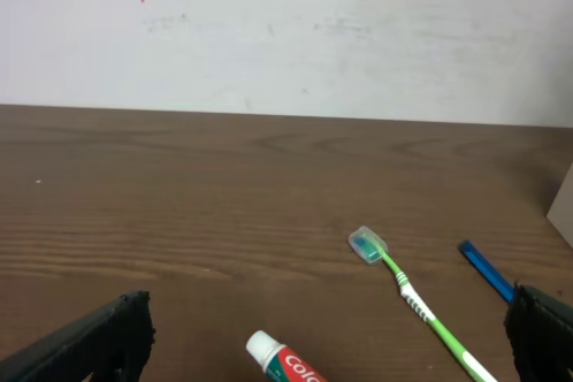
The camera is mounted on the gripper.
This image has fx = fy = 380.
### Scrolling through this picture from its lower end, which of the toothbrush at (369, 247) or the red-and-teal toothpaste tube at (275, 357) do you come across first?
the red-and-teal toothpaste tube

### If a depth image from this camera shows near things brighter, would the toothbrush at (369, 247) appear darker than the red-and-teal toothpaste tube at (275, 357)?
yes

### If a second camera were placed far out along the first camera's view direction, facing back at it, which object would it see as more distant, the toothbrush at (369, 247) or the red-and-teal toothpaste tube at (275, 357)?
the red-and-teal toothpaste tube

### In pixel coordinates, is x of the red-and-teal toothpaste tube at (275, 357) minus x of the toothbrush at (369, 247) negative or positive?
negative

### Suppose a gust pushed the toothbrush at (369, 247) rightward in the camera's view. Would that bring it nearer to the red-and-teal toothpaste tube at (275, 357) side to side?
no

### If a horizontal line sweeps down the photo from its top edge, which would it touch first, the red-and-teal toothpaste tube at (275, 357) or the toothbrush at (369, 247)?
the toothbrush

